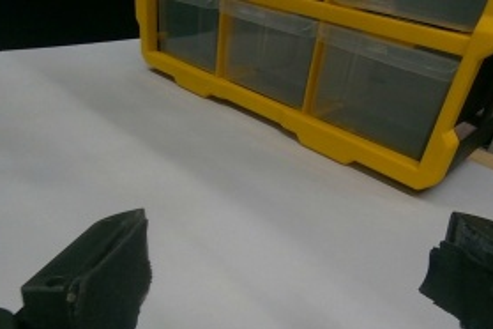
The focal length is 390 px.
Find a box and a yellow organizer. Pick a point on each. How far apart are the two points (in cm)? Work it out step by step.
Box: at (384, 80), depth ≈ 30.2 cm
Yellow organizer: at (356, 75), depth ≈ 31.7 cm
Difference across the image ≈ 2.1 cm
Depth difference = 31.7 - 30.2 = 1.5 cm
Straight-line distance = sqrt(difference across the image^2 + depth difference^2) = sqrt(2.1^2 + 1.5^2) = 2.6 cm
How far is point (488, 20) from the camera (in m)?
0.236
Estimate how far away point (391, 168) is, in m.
0.311
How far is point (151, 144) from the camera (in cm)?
33.8
